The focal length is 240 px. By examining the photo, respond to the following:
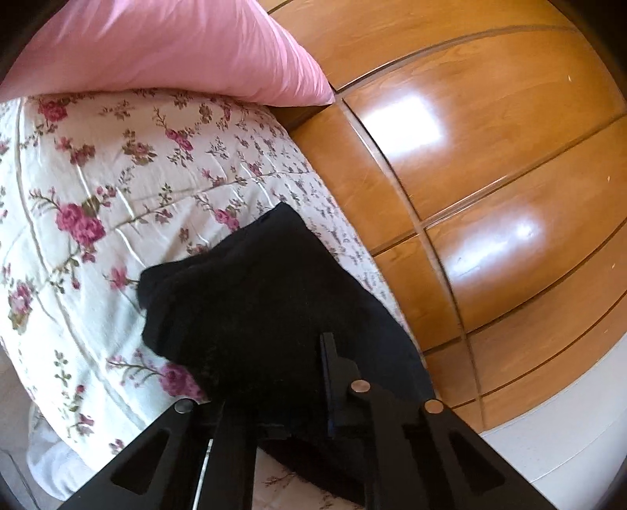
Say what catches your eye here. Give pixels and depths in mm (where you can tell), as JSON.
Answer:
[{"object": "black pants", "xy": [251, 298]}, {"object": "white floor strip", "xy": [568, 451]}, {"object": "pink pillow", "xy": [165, 51]}, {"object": "glossy wooden wardrobe", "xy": [490, 188], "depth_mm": 450}, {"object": "floral bedspread", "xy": [98, 188]}]

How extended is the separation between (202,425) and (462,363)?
857mm

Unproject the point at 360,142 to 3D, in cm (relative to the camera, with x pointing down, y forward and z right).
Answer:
(-30.5, 50.2, 12.2)

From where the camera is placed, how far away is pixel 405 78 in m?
0.401

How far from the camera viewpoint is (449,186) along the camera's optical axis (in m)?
0.483

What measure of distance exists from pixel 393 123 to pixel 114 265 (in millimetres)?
585

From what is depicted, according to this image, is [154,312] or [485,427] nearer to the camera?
[154,312]

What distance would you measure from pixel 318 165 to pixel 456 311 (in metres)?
0.552

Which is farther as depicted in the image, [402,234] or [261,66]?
[402,234]

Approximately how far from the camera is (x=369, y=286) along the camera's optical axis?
427 millimetres

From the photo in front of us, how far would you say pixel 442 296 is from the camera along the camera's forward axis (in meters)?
0.593

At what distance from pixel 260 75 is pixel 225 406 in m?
0.336

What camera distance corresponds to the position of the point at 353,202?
0.564 metres

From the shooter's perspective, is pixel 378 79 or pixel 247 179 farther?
pixel 378 79

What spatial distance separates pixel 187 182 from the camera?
15.0 cm

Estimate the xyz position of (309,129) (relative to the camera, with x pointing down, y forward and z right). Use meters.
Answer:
(-0.347, 0.513, 0.001)

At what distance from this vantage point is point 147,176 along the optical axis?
0.390 ft

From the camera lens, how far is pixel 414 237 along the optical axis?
0.557 m
